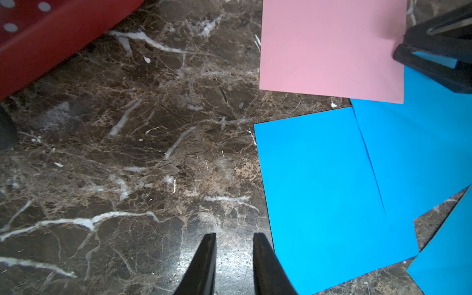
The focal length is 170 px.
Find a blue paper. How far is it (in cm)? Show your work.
Position in the image: (335, 240)
Endpoints: (298, 117), (358, 275)
Apparent span = √((358 − 298)² + (275 − 117)²) = 169 px
Physical span ≈ 19.5 cm
Distance = focal length × physical span ÷ apparent span = 170 × 19.5 ÷ 169 = 19.6 cm
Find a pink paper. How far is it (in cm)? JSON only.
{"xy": [330, 42], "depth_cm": 19.2}
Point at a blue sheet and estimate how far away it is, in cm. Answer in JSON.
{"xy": [417, 134], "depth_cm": 21.2}
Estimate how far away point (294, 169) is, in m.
0.187
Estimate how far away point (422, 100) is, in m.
0.213
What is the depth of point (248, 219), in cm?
17.9
